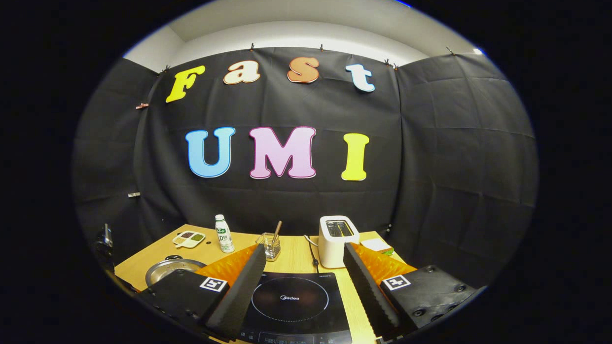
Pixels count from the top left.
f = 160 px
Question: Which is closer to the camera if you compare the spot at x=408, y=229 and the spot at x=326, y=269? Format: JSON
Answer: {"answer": "spot at x=326, y=269"}

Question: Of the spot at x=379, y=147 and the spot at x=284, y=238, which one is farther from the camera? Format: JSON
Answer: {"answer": "spot at x=379, y=147"}

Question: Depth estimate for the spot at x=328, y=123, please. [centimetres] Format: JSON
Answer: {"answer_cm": 88.1}

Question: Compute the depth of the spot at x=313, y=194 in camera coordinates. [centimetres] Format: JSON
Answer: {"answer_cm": 91.1}

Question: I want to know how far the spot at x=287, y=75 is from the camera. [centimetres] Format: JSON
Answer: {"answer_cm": 82.6}

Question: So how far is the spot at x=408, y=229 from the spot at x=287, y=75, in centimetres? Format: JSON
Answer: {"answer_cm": 138.3}

